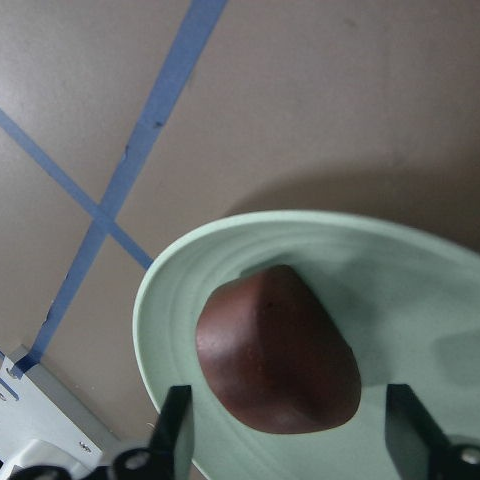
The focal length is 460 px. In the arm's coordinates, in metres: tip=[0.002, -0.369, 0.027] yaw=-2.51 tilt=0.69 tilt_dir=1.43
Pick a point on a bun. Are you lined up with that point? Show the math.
Bun: at (279, 364)
Going straight down, the gripper lands at: (287, 407)
Gap right in the picture ≈ -0.001 m
Gap up in the picture ≈ 0.024 m
Picture right, in the arm's axes = (cos(yaw), sin(yaw)) = (cos(-2.51), sin(-2.51)) = (-0.807, -0.590)
Picture up, in the arm's axes = (-sin(yaw), cos(yaw)) = (0.590, -0.807)
Move = gap right * picture right + gap up * picture up = -0.001 * (-0.807, -0.590) + 0.024 * (0.590, -0.807) = (0.015, -0.019) m
New position = tip + move = (0.002, -0.369) + (0.015, -0.019) = (0.017, -0.388) m
Length of the move = sqrt(0.015^2 + (-0.019)^2) = 0.024 m
Lined up (within 0.02 m)? 0.024 >= 0.02, so no
